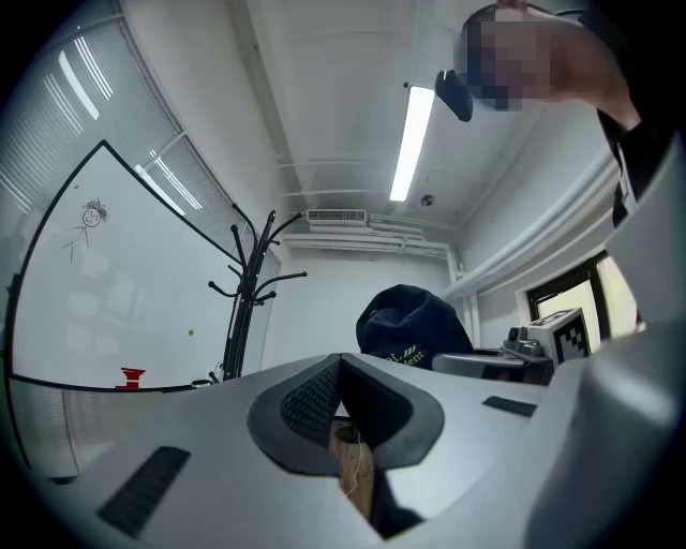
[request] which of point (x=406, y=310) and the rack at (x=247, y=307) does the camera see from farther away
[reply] the rack at (x=247, y=307)
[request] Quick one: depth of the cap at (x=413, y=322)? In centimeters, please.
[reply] 17.0 centimeters
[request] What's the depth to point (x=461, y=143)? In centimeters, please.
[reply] 144.8 centimeters
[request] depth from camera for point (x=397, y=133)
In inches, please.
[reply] 61.8 inches
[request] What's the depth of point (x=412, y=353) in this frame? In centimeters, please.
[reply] 16.5 centimeters
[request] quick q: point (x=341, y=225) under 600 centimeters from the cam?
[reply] yes
